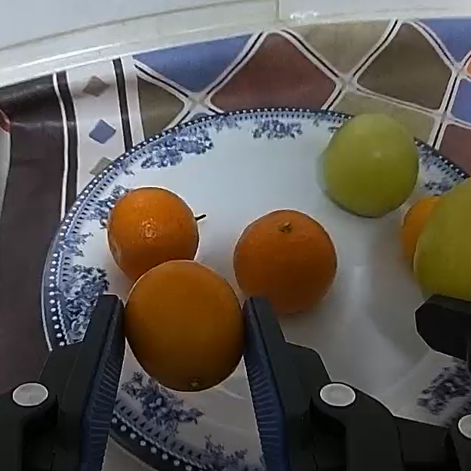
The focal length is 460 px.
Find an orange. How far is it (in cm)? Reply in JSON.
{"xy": [181, 309], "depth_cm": 10.4}
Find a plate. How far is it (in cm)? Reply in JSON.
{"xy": [240, 166], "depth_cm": 24.8}
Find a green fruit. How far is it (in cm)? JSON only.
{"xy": [370, 159], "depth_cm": 19.7}
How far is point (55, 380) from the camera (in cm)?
8.4
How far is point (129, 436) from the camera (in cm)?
13.6
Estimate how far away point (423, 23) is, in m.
0.299
